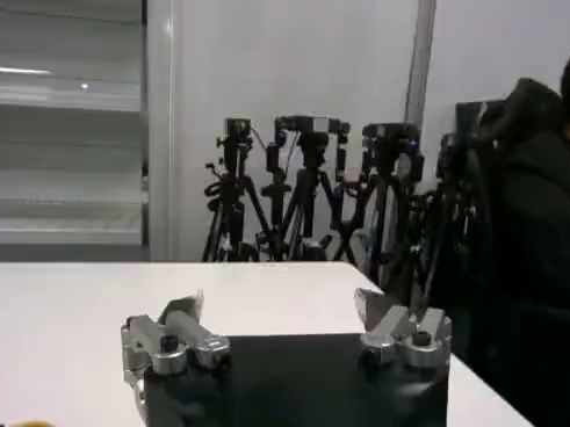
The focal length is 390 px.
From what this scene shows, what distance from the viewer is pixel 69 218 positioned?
3.803 ft

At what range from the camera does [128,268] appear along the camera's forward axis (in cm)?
61.0

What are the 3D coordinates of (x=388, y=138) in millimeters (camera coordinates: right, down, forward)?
(346, -251, 1308)

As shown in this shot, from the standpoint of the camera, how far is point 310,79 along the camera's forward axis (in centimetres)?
165.5

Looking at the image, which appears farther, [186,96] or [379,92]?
[379,92]

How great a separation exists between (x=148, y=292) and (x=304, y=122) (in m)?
0.874

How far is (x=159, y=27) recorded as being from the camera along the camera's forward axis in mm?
1379

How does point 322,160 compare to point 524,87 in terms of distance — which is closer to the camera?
point 524,87

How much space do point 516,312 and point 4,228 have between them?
124.9 centimetres

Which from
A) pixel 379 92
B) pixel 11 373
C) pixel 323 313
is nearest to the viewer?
pixel 11 373

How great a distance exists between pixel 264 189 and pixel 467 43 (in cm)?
126.5

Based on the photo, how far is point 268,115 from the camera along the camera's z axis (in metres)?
1.639

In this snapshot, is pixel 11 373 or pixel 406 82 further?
pixel 406 82

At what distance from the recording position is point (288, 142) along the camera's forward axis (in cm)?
139.9

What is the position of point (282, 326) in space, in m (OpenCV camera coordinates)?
(-0.003, 0.137, 0.462)

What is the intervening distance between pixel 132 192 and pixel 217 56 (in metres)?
0.641

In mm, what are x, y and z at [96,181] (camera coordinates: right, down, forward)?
(-677, -114, 1361)

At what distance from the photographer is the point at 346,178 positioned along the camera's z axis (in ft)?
5.344

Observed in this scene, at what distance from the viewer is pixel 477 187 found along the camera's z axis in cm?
82.8

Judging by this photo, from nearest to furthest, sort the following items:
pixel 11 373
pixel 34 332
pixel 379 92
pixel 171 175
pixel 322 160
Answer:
1. pixel 11 373
2. pixel 34 332
3. pixel 322 160
4. pixel 171 175
5. pixel 379 92

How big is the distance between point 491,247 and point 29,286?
2.733ft

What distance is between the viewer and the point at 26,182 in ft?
4.319

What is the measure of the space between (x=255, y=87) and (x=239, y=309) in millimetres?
1285
